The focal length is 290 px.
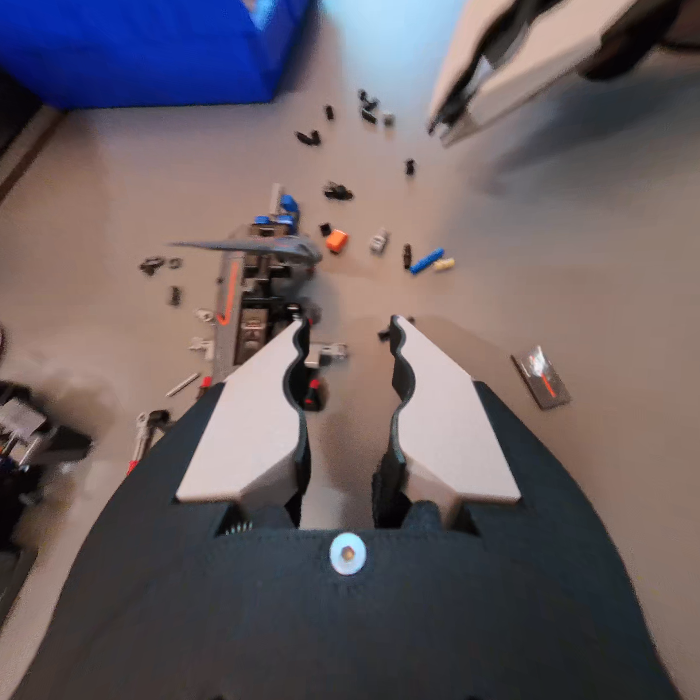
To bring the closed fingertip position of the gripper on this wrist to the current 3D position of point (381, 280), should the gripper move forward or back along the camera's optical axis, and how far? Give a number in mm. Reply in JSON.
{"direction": "forward", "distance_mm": 43}

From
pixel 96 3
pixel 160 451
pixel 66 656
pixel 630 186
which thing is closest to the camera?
pixel 66 656

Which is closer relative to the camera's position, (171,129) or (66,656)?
(66,656)

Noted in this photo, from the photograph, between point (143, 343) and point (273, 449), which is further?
point (143, 343)

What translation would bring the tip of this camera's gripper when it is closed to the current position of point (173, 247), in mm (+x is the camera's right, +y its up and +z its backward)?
(-140, 67, -82)

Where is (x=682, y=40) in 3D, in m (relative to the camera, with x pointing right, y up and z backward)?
(0.232, 0.216, -0.205)

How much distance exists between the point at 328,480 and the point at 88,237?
0.285 m

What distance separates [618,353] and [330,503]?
17.5 centimetres

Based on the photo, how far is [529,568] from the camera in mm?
51

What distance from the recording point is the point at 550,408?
0.155 m

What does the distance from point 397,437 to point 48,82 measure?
0.473 meters

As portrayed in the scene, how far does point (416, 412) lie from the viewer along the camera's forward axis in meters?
0.081

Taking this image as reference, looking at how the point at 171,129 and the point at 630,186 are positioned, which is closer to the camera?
the point at 630,186

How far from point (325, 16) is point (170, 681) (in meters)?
0.456

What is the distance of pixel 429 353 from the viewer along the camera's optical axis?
4.13 inches

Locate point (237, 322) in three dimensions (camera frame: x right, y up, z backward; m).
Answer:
(-0.066, 0.016, -0.171)

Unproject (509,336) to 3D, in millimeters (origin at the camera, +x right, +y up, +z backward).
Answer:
(92, 8, -170)

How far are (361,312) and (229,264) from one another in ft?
0.288

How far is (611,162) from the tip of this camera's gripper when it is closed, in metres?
0.207

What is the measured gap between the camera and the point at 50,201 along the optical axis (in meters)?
0.275

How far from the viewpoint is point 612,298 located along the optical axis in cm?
16.7

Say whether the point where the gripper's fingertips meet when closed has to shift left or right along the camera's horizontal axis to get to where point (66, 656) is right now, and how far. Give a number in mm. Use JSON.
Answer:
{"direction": "left", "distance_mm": 41}

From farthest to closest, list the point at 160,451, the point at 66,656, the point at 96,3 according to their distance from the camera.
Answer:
the point at 96,3, the point at 160,451, the point at 66,656

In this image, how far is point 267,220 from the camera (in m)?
0.186

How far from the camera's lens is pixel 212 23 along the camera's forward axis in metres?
0.213

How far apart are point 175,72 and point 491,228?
29.9cm

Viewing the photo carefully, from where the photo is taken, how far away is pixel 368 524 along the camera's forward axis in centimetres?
15.2
